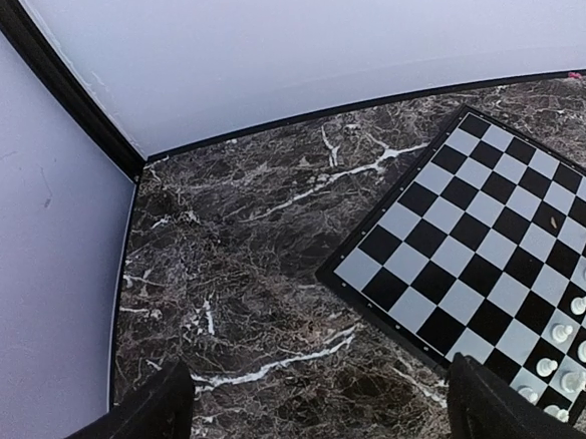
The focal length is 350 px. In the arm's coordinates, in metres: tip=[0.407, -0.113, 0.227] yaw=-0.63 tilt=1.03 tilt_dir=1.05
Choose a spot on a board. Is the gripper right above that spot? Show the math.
Board: at (469, 261)
Where the gripper would land: (363, 397)
Gap right in the image ≈ 0.108 m
Gap up in the image ≈ 0.111 m
Image right, in the arm's axes = (cos(yaw), sin(yaw)) = (cos(-0.63), sin(-0.63)) = (0.808, -0.589)
Image up, in the arm's axes = (-sin(yaw), cos(yaw)) = (0.589, 0.808)
Move = gap right × image right + gap up × image up = 0.108 × (0.808, -0.589) + 0.111 × (0.589, 0.808) = (0.153, 0.026) m
Goal = tip + move = (0.407, -0.113) + (0.153, 0.026) = (0.560, -0.087) m
Length of the move = √(0.153² + 0.026²) = 0.155 m
Lined up (within 0.02 m)? 0.155 ≥ 0.02, so no
